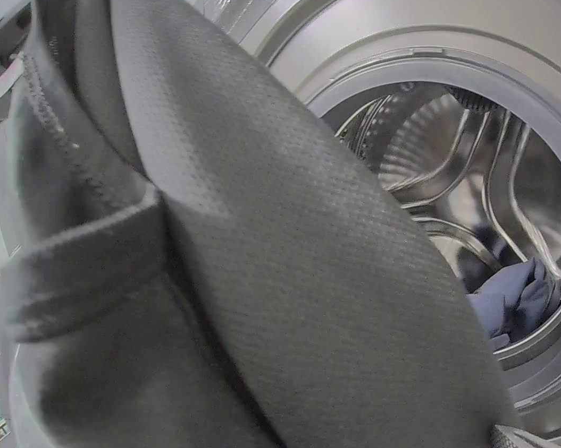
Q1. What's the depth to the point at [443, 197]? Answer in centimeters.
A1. 41.9 centimeters

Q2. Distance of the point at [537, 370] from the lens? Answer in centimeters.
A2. 13.3 centimeters

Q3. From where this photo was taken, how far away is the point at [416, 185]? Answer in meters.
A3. 0.451 meters

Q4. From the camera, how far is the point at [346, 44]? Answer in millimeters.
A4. 197 millimeters

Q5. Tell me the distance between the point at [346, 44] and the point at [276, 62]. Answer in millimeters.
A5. 74 millimeters

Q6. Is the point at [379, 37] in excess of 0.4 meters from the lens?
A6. no

